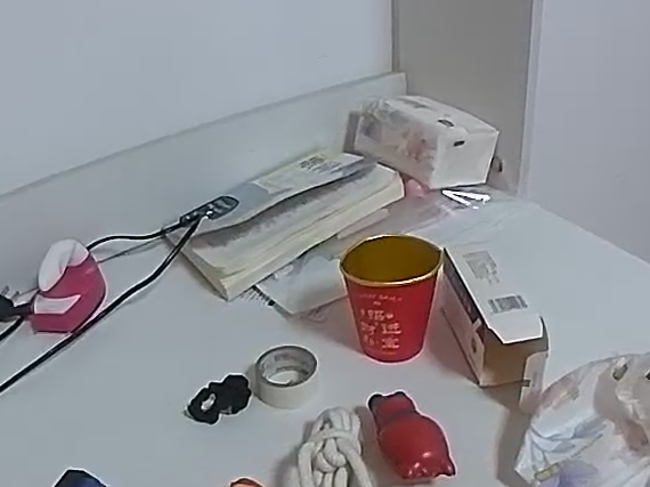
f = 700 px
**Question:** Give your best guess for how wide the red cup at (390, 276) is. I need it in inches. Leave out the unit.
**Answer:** 2.4

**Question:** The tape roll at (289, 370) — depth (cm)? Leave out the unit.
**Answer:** 52.3

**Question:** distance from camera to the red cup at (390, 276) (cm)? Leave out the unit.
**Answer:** 54.1

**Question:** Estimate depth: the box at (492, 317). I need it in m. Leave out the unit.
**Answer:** 0.485

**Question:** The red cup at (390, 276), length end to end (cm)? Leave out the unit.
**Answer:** 9.6

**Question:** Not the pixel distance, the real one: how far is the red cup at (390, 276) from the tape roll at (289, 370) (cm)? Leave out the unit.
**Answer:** 10.6

